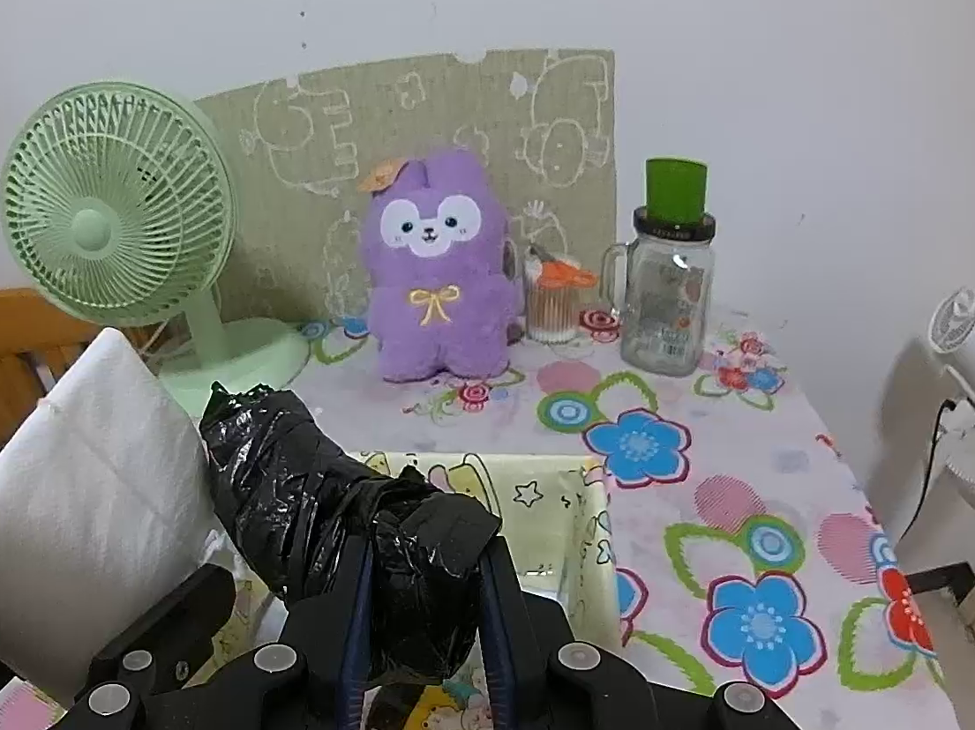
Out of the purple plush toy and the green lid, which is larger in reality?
The purple plush toy.
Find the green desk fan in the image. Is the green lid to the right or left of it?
Right.
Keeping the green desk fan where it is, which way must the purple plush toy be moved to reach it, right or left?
Left.
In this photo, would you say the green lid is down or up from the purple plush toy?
Up.
